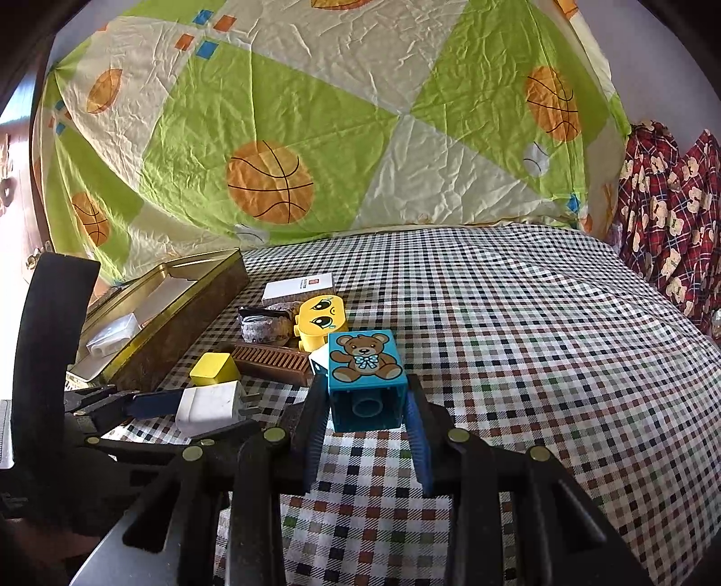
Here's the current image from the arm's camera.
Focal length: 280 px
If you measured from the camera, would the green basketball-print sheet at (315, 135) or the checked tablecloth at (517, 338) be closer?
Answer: the checked tablecloth
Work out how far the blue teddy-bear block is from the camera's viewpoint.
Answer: 10.6cm
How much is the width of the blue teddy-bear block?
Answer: 3.1cm
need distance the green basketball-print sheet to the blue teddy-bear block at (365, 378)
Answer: 41.7cm
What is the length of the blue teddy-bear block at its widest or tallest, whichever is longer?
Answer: 4.6cm
